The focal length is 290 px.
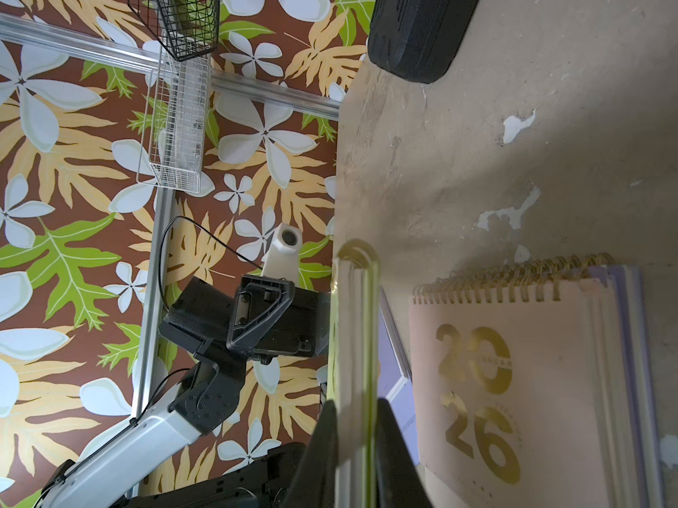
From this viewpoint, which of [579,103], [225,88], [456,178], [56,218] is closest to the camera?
[579,103]

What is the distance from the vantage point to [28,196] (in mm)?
633

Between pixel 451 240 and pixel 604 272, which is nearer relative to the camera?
pixel 604 272

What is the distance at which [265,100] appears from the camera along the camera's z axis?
0.796m

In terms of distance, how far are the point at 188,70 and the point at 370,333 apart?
69.9 cm

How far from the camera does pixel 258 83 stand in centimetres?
76.9

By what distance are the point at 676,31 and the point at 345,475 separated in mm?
238

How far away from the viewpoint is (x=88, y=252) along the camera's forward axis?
0.654 metres

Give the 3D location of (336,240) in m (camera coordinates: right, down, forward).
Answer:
(-0.004, -0.032, 0.728)

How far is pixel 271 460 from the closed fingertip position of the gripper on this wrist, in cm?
47.2

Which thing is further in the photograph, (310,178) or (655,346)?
(310,178)

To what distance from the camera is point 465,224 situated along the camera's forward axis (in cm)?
27.2

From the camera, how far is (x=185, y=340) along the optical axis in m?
0.349

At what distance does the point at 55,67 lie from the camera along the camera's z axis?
2.193 feet

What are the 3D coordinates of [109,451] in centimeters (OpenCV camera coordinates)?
(-30.2, 24.4, 39.5)

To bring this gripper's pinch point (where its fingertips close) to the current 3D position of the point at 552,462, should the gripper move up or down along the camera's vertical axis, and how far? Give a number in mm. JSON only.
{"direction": "down", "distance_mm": 45}

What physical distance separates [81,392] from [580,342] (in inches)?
33.67

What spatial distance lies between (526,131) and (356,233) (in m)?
0.390

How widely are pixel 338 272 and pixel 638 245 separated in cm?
17.0

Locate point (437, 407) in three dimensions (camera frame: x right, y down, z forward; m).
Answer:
(0.077, 0.111, 0.218)

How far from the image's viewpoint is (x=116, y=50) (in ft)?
2.246

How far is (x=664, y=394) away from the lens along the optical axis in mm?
130

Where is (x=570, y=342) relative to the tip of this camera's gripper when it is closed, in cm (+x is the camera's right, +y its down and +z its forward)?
(10.2, -1.2, 3.2)

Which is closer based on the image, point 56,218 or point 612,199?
point 612,199

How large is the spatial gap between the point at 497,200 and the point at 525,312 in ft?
0.394

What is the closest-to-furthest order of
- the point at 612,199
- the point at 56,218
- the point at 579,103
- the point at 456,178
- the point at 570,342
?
the point at 570,342 → the point at 612,199 → the point at 579,103 → the point at 456,178 → the point at 56,218

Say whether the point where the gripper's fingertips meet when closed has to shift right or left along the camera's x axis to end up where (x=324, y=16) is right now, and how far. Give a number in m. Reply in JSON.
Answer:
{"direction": "left", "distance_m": 0.033}
